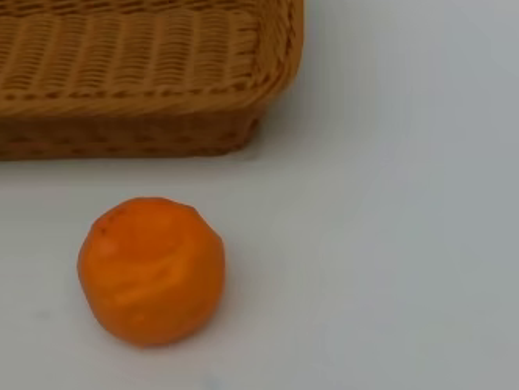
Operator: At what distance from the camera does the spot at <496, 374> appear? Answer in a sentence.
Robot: It's about 43.5 centimeters away.
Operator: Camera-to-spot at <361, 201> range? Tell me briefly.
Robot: Around 52.0 centimeters.
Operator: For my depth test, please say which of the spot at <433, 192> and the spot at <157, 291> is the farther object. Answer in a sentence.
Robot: The spot at <433, 192> is further away.
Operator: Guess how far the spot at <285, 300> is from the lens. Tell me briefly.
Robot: 47.6 centimeters, roughly.
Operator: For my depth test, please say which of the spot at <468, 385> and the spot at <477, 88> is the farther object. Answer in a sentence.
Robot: The farther one is the spot at <477, 88>.
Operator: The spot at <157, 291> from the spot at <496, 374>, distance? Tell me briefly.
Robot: approx 16.0 centimeters
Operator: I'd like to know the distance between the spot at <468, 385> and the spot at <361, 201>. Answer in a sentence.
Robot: I'd say 12.8 centimeters.
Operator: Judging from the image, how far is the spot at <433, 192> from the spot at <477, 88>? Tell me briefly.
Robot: Roughly 9.3 centimeters in a straight line.
